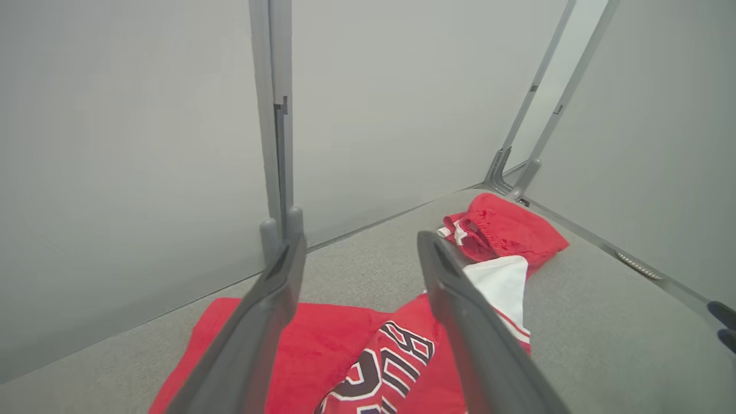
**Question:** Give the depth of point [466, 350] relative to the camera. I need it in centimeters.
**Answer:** 6.8 centimeters

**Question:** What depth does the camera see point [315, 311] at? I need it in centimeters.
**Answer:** 31.8 centimeters

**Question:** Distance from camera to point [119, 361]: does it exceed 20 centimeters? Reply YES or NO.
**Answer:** YES

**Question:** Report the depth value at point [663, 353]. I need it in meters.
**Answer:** 0.380 meters

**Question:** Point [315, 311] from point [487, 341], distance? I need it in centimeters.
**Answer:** 27.8 centimeters

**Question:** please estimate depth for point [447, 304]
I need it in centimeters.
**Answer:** 7.9 centimeters

